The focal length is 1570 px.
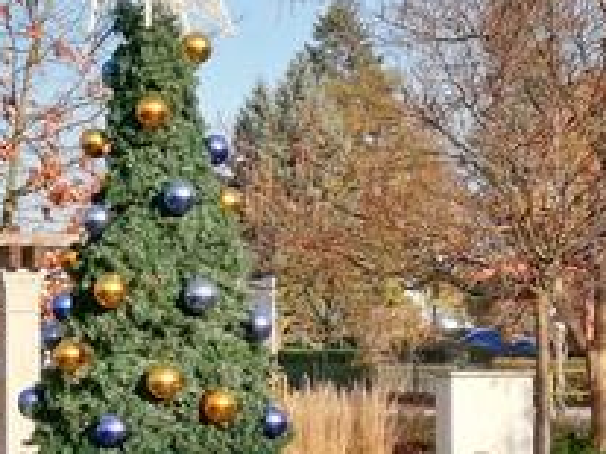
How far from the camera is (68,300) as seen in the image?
18.7ft

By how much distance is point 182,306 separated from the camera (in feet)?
18.3

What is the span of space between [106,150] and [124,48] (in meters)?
0.40

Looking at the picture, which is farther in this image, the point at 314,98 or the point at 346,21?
the point at 314,98

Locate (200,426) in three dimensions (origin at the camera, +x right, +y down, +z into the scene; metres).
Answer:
(-0.36, 0.70, 5.53)

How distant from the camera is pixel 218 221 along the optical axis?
5756 millimetres

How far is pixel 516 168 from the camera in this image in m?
12.7

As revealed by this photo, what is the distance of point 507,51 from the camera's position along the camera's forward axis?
1338 cm

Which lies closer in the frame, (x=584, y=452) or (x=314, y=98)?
(x=584, y=452)

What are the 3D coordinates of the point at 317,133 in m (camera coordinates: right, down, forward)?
(0.26, -1.88, 32.31)

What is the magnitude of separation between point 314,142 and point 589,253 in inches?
683

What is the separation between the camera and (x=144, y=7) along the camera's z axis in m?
5.92

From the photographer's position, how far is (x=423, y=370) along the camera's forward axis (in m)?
38.1

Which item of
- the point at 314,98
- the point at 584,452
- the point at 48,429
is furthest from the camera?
the point at 314,98

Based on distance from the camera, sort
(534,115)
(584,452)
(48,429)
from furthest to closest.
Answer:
(584,452), (534,115), (48,429)

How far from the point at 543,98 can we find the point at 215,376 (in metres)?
8.23

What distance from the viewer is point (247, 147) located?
3485cm

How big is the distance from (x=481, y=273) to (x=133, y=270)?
9408 millimetres

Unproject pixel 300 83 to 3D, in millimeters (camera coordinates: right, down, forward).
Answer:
(-153, -4735, 53188)

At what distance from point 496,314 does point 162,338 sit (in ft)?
71.6

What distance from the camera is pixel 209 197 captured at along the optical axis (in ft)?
18.9

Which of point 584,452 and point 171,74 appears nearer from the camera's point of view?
point 171,74

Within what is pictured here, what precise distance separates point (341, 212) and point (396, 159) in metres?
1.22
